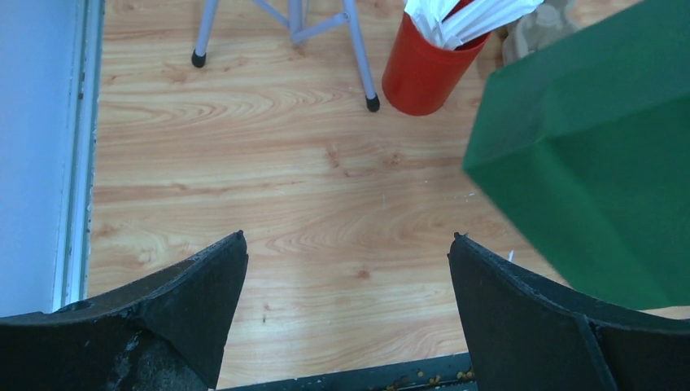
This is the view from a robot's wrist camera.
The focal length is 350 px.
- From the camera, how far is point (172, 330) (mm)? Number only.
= 85
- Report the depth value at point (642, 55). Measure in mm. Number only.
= 187
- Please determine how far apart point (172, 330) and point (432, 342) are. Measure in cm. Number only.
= 43.1
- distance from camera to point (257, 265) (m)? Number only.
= 0.460
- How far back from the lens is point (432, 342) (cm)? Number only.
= 45.8
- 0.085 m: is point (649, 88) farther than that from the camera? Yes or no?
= yes
